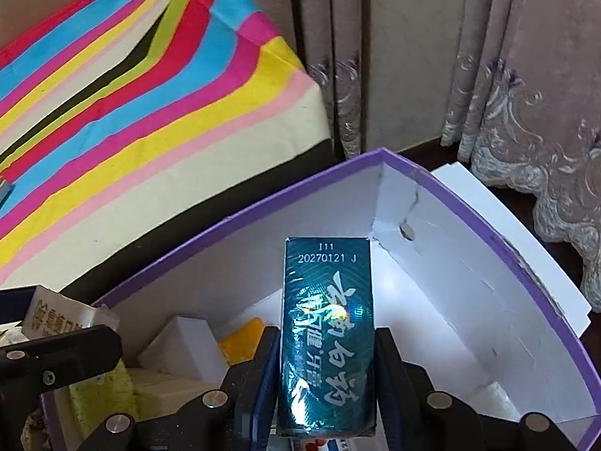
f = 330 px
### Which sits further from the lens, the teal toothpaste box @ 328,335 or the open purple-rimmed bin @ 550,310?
the open purple-rimmed bin

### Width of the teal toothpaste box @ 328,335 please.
2.9 centimetres

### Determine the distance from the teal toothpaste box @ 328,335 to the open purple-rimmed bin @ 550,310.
14.8 centimetres

